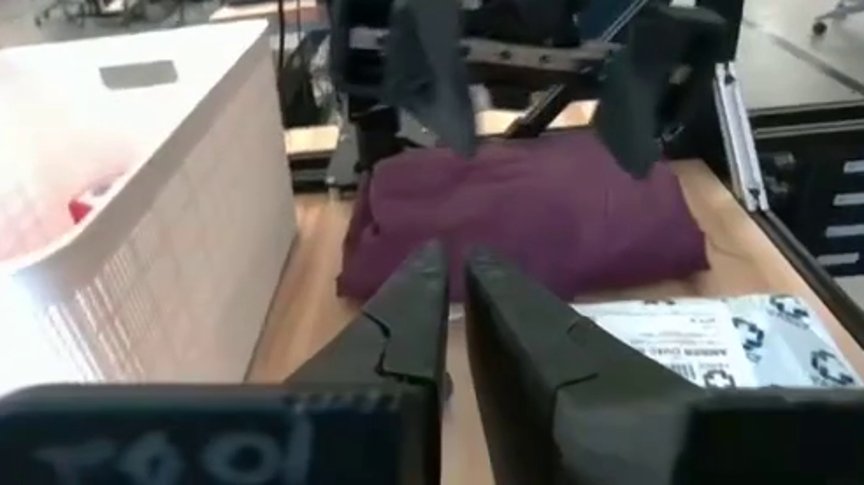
[request] Compute the distance between the fingertips and the basket @ (6, 297).
[reply] 0.221 metres
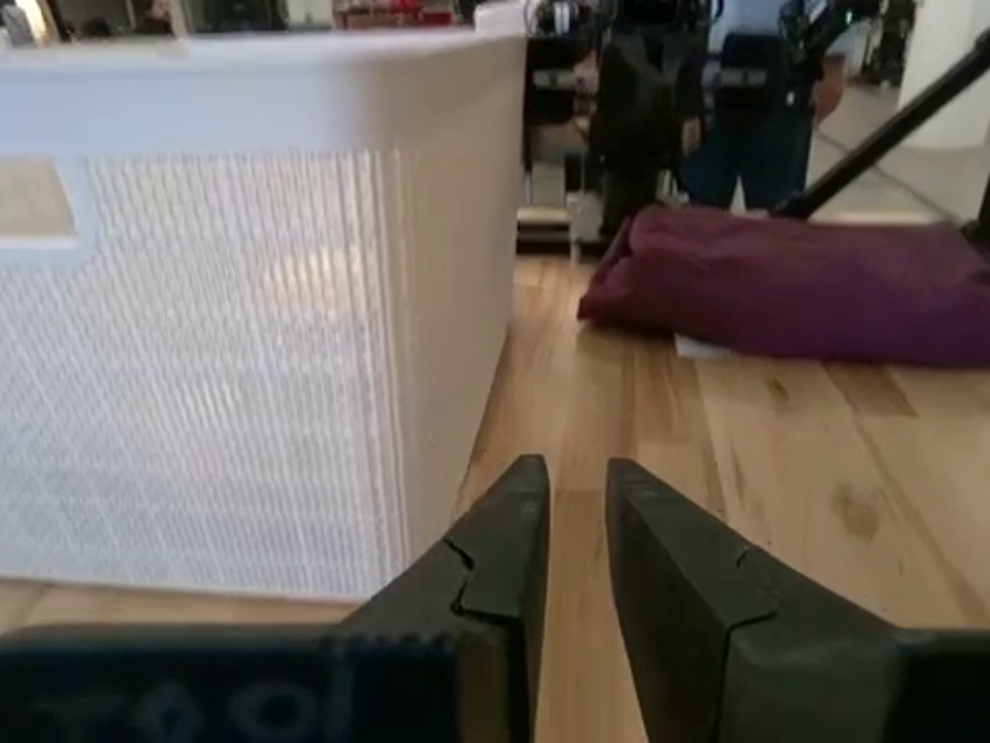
[request] Compute the distance between the fingertips and the maroon cloth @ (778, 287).
[reply] 0.436 metres
